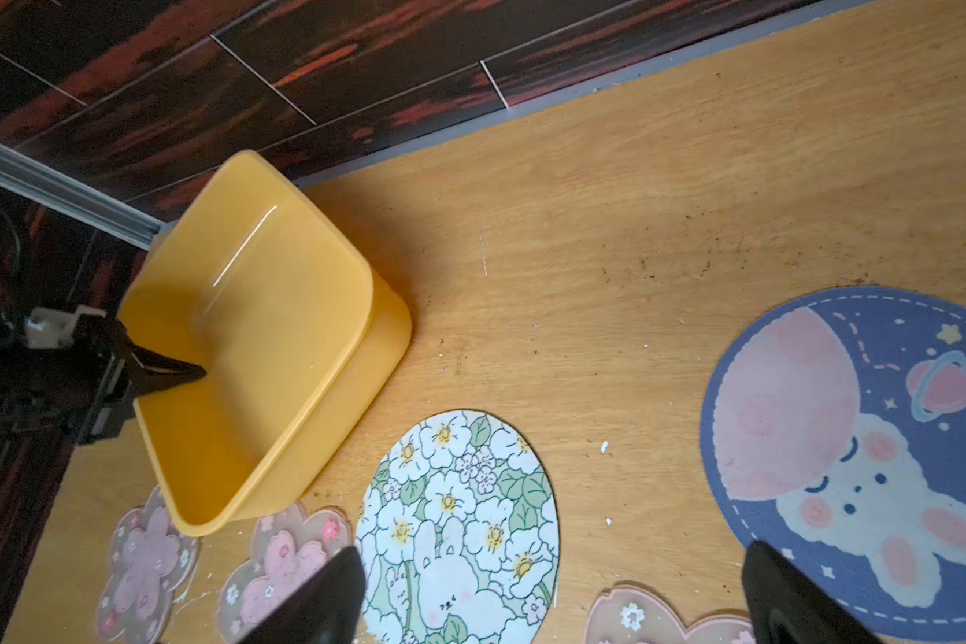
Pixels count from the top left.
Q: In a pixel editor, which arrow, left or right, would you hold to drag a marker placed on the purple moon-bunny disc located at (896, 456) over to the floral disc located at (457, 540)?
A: left
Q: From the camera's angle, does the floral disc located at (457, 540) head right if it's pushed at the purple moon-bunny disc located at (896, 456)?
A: yes
